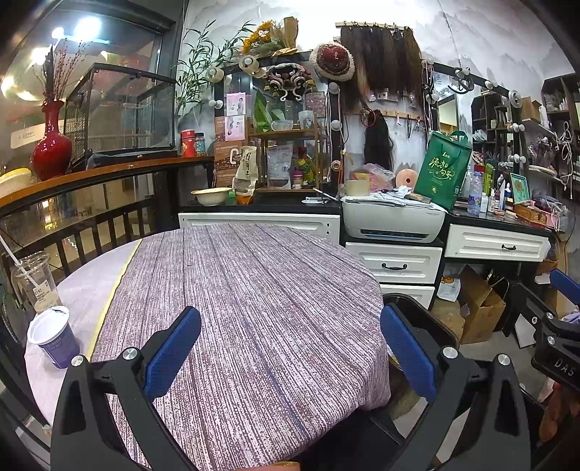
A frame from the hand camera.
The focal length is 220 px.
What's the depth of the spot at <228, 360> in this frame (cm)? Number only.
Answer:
23.0
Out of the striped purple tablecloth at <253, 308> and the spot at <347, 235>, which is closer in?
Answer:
striped purple tablecloth at <253, 308>
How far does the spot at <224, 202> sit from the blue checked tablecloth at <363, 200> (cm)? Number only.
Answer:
not in this picture
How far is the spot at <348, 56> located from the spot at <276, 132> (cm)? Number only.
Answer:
57.7
